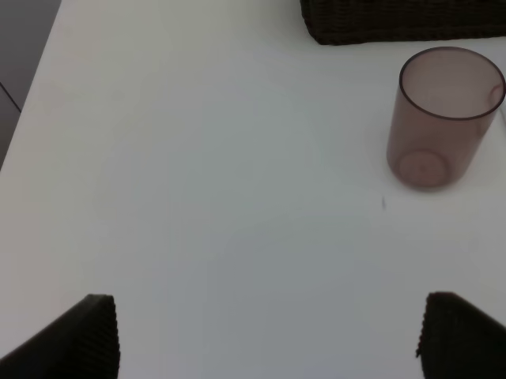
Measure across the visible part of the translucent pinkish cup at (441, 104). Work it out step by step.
Real size ~ 10.9 cm
Opposite edges: (401, 182), (470, 50)
Apparent size = sqrt((470 - 401)**2 + (182 - 50)**2) = 149 px
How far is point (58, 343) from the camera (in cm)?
8.8
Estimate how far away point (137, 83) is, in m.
0.48
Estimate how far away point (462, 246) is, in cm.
36.4
